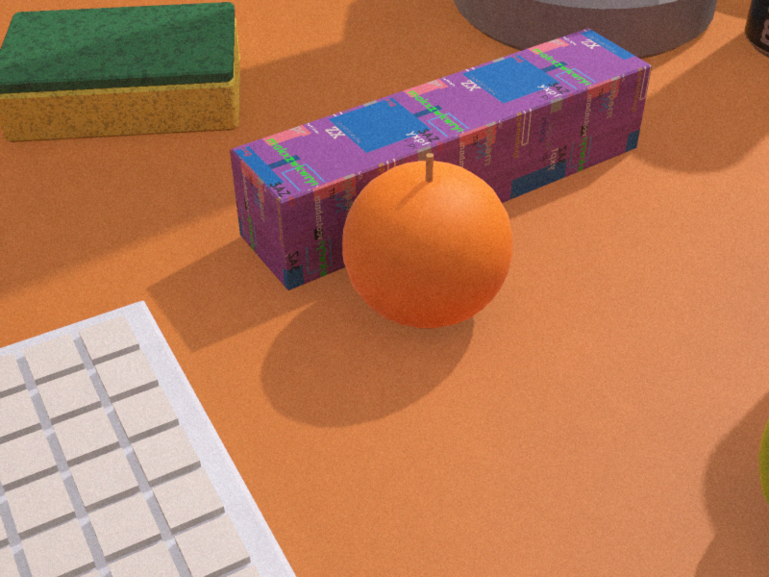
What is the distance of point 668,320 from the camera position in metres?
0.38

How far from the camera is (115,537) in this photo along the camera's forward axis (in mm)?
288

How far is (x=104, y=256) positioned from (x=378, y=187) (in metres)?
0.12

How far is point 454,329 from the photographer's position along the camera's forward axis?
1.229 feet

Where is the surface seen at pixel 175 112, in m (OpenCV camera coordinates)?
(-0.094, -0.079, 0.464)

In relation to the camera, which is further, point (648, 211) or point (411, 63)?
point (411, 63)

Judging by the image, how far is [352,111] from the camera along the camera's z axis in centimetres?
40.7

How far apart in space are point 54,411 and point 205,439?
49mm

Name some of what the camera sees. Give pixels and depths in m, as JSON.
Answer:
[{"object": "box", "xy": [454, 118], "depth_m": 0.403}]

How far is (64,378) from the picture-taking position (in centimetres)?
33.4

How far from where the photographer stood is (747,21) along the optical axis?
20.84 inches

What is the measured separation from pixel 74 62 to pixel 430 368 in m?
0.22

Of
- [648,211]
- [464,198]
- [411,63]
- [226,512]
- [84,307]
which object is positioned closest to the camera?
[226,512]

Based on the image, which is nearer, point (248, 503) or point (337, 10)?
point (248, 503)

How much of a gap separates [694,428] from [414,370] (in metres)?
0.10

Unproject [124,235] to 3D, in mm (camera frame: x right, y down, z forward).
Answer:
(-105, -22, 417)

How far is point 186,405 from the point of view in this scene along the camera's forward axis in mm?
329

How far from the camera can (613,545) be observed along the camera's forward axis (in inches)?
12.00
